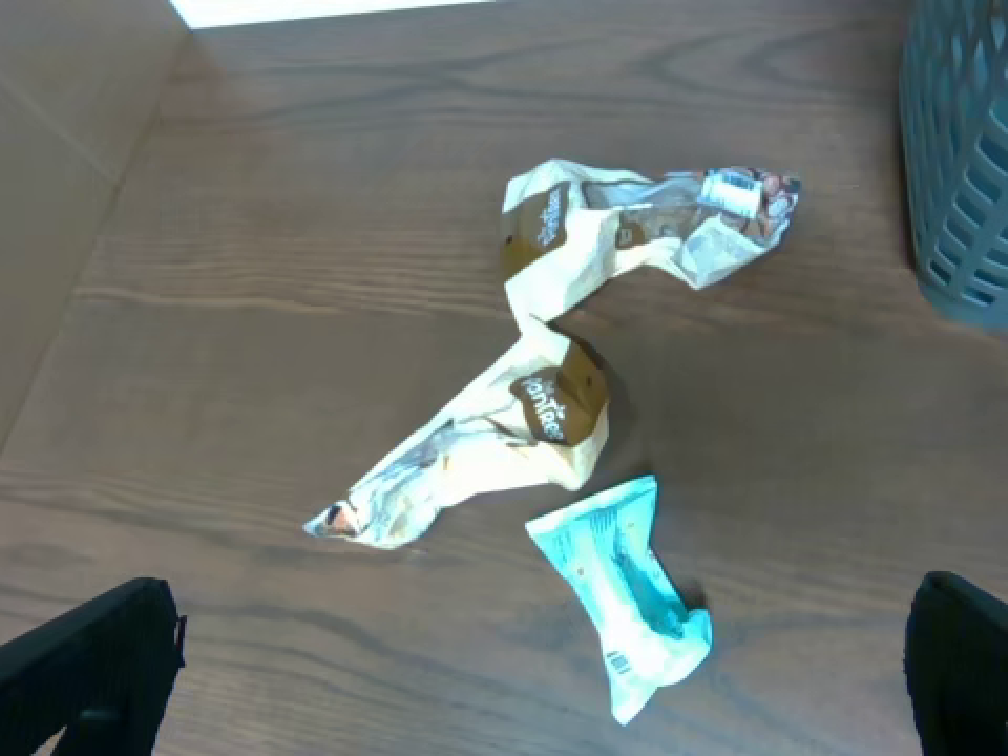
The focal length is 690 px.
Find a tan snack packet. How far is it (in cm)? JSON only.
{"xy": [517, 437], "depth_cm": 43.3}
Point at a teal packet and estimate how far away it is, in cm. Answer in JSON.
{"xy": [591, 536], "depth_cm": 40.0}
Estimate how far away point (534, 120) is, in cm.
59.2
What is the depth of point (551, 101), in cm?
59.5
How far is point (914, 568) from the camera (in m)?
0.393
